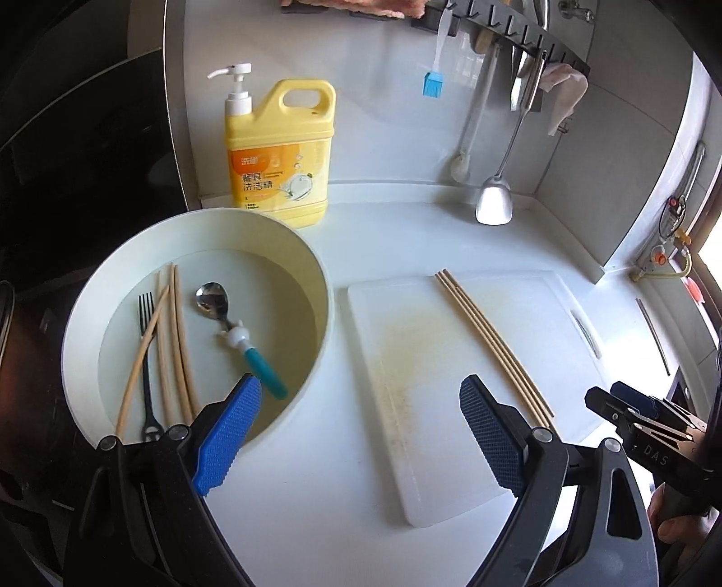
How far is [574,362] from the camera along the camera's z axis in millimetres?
294

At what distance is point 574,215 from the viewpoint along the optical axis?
0.480 meters

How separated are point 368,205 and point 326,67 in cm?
25.3

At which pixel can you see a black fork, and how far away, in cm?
(147,361), 21.1 cm

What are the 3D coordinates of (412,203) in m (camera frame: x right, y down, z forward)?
(0.099, -0.187, 0.497)

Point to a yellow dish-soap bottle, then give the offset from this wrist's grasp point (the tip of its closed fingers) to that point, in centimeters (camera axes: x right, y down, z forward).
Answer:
(282,149), offset (-9.4, -21.8, 15.8)

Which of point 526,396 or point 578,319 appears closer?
point 526,396

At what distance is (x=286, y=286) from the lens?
0.980 ft

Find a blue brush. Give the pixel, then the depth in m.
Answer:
(432, 84), 0.282 m

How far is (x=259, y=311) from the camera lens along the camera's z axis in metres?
0.274

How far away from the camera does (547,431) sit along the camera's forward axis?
0.066 meters

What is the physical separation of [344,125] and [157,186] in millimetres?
286

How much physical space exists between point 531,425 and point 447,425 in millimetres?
101

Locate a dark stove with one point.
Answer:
(81, 158)

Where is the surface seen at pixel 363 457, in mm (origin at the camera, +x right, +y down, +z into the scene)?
(2, 136, 216)

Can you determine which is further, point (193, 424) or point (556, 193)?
point (556, 193)

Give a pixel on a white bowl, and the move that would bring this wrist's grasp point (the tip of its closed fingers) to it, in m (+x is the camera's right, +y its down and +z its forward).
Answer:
(289, 235), offset (-0.074, -0.104, 0.147)

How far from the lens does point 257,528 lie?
0.163 metres

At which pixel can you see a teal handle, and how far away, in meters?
(235, 334), 0.233 meters

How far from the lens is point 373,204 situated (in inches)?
18.66

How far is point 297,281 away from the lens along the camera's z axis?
30.4 centimetres

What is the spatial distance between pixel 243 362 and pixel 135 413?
0.127 metres

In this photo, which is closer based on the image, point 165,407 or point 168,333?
point 165,407
